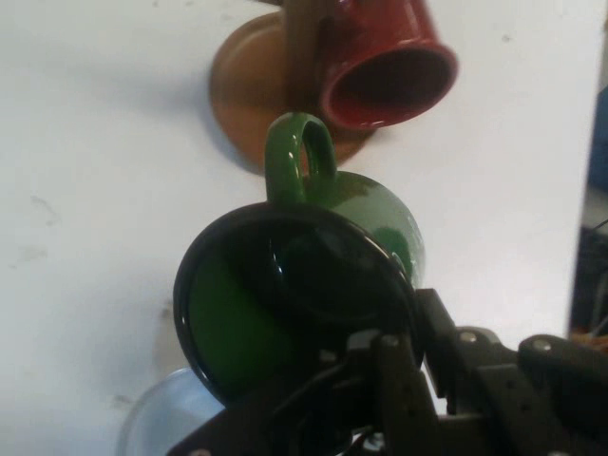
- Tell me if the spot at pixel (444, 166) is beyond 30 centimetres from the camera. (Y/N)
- Y
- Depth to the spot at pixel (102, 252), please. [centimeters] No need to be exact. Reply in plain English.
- The scene depth at the spot at pixel (102, 252) is 44 centimetres.
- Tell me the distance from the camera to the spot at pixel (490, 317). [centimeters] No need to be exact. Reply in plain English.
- Seen from the camera, the spot at pixel (490, 317) lies at a depth of 44 centimetres.
